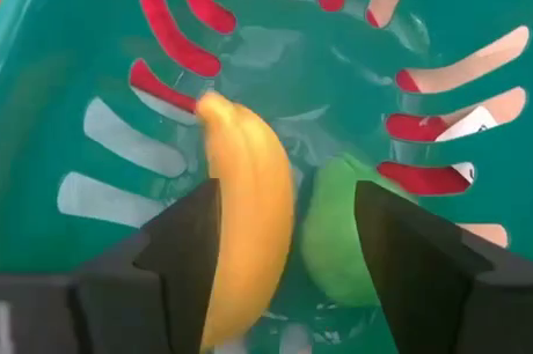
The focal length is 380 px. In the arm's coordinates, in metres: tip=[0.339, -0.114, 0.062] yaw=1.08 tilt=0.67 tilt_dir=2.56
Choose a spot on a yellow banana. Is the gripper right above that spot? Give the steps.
Yellow banana: at (246, 209)
Where the gripper would land: (274, 218)
Error right in the picture ≈ -0.010 m
Error up in the picture ≈ 0.002 m
Picture right, in the arm's axes = (cos(yaw), sin(yaw)) = (cos(1.08), sin(1.08)) = (0.471, 0.882)
Picture up, in the arm's axes = (-sin(yaw), cos(yaw)) = (-0.882, 0.471)
Move = error right × picture right + error up × picture up = -0.010 × (0.471, 0.882) + 0.002 × (-0.882, 0.471) = (-0.006, -0.008) m
Goal = tip + move = (0.339, -0.114) + (-0.006, -0.008) = (0.333, -0.122) m
Length of the move = √((-0.006)² + (-0.008)²) = 0.010 m
Lined up (within 0.02 m)? 0.010 < 0.02, so yes
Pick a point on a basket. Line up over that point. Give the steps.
Basket: at (20, 111)
Where the gripper would land: (274, 218)
Error right in the picture ≈ -0.068 m
Error up in the picture ≈ 0.018 m
Picture right, in the arm's axes = (cos(yaw), sin(yaw)) = (cos(1.08), sin(1.08)) = (0.471, 0.882)
Picture up, in the arm's axes = (-sin(yaw), cos(yaw)) = (-0.882, 0.471)
Move = error right × picture right + error up × picture up = -0.068 × (0.471, 0.882) + 0.018 × (-0.882, 0.471) = (-0.048, -0.051) m
Goal = tip + move = (0.339, -0.114) + (-0.048, -0.051) = (0.291, -0.165) m
Length of the move = √((-0.048)² + (-0.051)²) = 0.070 m
Lined up before the move (within 0.02 m)? 0.070 ≥ 0.02, so no
